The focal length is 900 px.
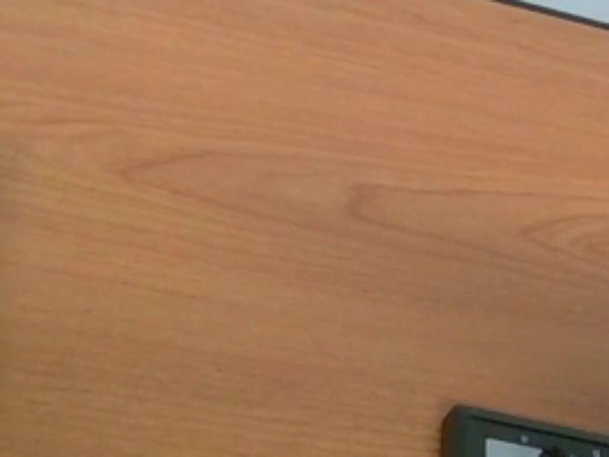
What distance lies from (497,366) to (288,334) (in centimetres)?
9.5

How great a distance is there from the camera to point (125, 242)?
0.395 meters

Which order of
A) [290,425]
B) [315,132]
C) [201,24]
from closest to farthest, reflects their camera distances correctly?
[290,425] → [315,132] → [201,24]

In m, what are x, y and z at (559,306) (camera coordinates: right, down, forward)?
(0.123, 0.038, 0.425)

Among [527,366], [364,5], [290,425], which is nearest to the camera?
[290,425]

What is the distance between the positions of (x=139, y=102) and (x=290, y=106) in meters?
0.077

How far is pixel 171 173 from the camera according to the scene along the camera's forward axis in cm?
42.7

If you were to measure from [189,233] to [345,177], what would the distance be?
0.088 meters

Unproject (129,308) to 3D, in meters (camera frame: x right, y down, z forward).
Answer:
(-0.071, 0.033, 0.374)

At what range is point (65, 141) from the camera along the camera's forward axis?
0.426 meters

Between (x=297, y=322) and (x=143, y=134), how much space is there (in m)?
0.124

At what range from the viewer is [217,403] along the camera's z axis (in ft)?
1.159

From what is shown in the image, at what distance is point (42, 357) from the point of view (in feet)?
1.152

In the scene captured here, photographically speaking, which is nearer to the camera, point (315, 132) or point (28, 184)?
point (28, 184)

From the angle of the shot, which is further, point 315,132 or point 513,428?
point 315,132

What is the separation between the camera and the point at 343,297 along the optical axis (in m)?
0.401

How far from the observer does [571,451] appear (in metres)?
0.352

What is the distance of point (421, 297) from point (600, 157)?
6.56 inches

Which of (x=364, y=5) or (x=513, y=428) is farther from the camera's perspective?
(x=364, y=5)

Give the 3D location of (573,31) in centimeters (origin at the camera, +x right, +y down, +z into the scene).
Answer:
(17.6, -12.9, 58.4)

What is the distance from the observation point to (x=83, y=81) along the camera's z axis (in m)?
0.454

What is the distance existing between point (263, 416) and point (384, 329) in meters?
0.072

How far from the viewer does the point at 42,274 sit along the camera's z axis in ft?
1.233
